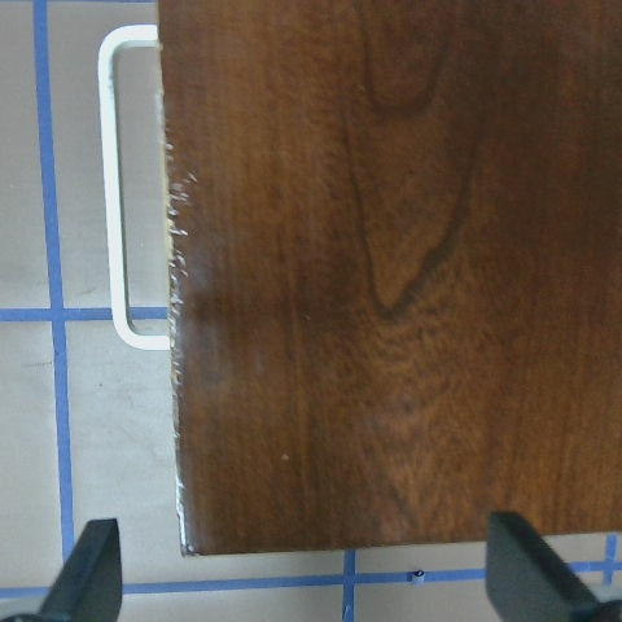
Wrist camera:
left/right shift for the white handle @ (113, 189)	left by 12 cm
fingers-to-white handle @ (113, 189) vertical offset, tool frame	up by 12 cm
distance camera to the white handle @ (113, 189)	46 cm
